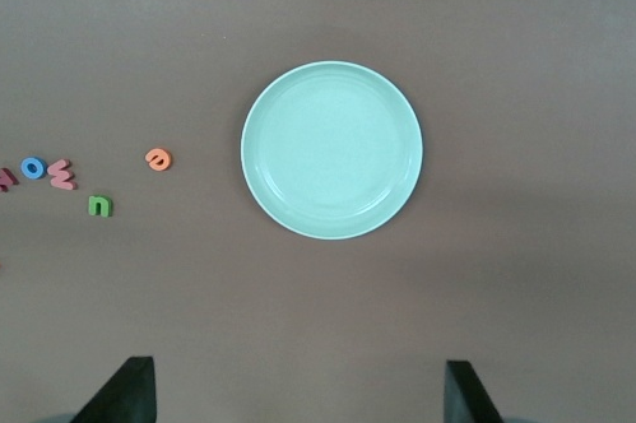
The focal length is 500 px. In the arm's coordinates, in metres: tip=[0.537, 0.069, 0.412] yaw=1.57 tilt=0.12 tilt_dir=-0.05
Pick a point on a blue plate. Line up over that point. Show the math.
Blue plate: pixel (332, 135)
Spot straight below the gripper: (326, 160)
Offset right in the picture ≈ 0.007 m
Offset up in the picture ≈ 0.028 m
Picture right, in the arm's axes = (cos(yaw), sin(yaw)) = (cos(1.57), sin(1.57)) = (0.001, 1.000)
Picture up, in the arm's axes = (-sin(yaw), cos(yaw)) = (-1.000, 0.001)
Move = offset right × picture right + offset up × picture up = 0.007 × (0.001, 1.000) + 0.028 × (-1.000, 0.001) = (-0.028, 0.007) m
Goal = tip + move = (0.537, 0.069) + (-0.028, 0.007) = (0.509, 0.076) m
Distance to move = √((-0.028)² + 0.007²) = 0.029 m
Lined up already (within 0.02 m)? 0.029 ≥ 0.02, so no
